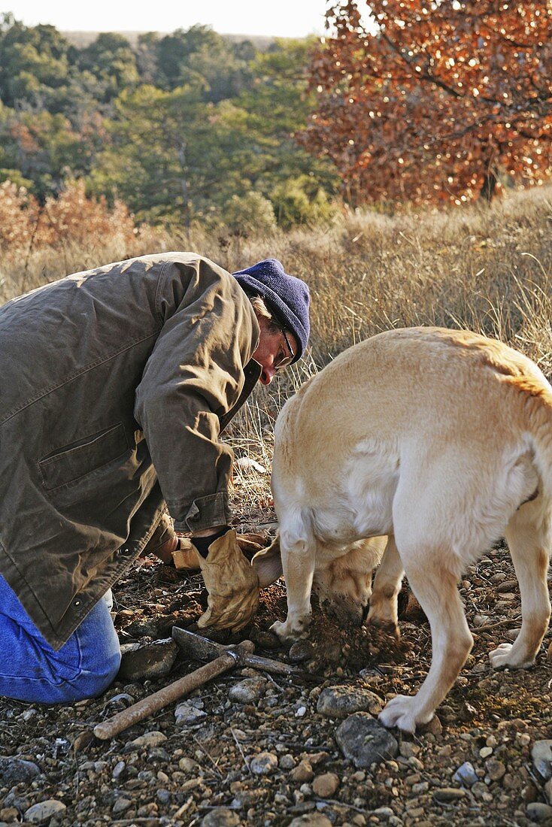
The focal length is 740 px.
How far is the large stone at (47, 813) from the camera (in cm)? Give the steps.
Endpoints: (24, 818), (65, 805)
Actual size ~ 12.1 cm
Size in pixels = sqrt((65 - 24)**2 + (818 - 805)**2) = 43 px
Distance = focal length * actual size / size in pixels = 740 * 12.1 / 43 = 208.2 cm
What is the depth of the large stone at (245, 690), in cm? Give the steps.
Endpoints: (228, 694), (266, 687)
Actual size ~ 13.4 cm
Size in pixels = sqrt((266 - 228)**2 + (694 - 687)**2) = 39 px
Distance = focal length * actual size / size in pixels = 740 * 13.4 / 39 = 254.3 cm
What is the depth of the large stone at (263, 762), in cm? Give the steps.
Endpoints: (249, 763), (278, 763)
Actual size ~ 8.5 cm
Size in pixels = 278 - 249 = 29 px
Distance = focal length * actual size / size in pixels = 740 * 8.5 / 29 = 216.9 cm
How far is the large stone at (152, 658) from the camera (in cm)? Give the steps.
Endpoints: (120, 665), (176, 657)
Actual size ~ 21.5 cm
Size in pixels = sqrt((176 - 120)**2 + (665 - 657)**2) = 57 px
Distance = focal length * actual size / size in pixels = 740 * 21.5 / 57 = 279.1 cm
